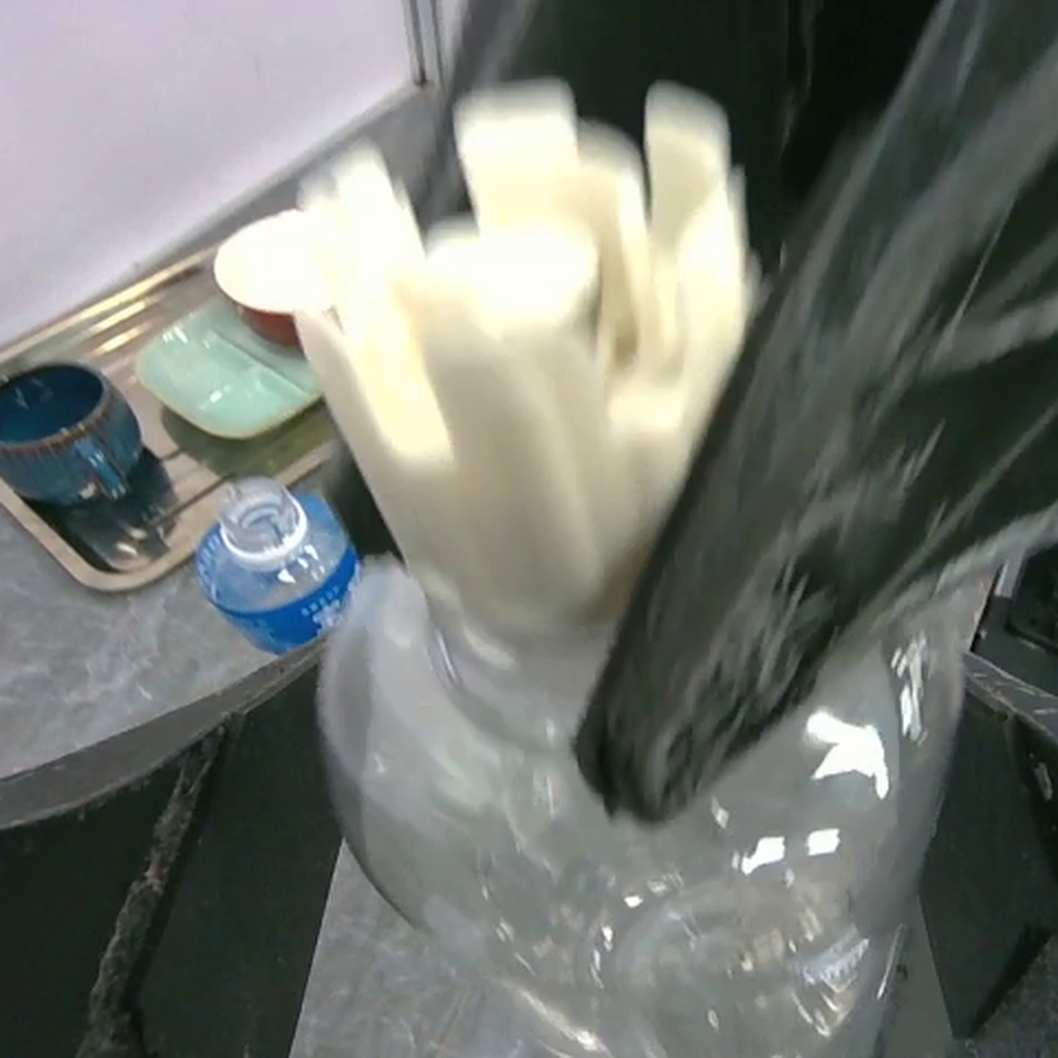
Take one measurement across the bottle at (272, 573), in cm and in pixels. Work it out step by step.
Real size ≈ 6.1 cm
Edges: (243, 633), (311, 497)
Size in the image = sqrt((311 - 243)^2 + (633 - 497)^2) = 152 px
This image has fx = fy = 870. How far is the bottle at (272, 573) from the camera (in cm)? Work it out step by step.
Distance = focal length * real size / size in the image = 870 * 6.1 / 152 = 34.9 cm
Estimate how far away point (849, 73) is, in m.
0.098
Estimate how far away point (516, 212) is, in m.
0.064
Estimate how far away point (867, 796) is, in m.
0.096
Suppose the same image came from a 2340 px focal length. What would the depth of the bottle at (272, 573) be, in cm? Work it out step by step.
Distance = focal length * real size / size in the image = 2340 * 6.1 / 152 = 93.9 cm
